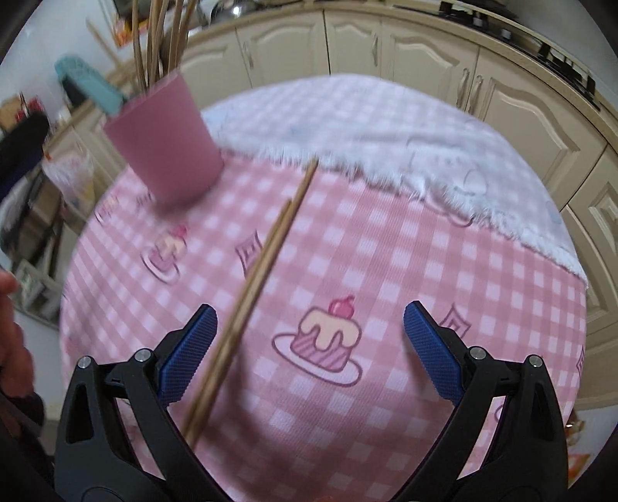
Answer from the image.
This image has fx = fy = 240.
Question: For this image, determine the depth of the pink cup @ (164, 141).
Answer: 14.6 cm

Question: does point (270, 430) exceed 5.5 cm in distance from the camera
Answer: yes

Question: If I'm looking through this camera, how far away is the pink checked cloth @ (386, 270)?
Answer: 14.7 cm

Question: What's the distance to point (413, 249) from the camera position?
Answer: 15.1 cm

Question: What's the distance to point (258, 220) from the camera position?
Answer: 18.0 cm

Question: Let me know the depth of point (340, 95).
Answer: 26.3 cm

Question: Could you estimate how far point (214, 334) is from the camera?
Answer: 10.7 cm

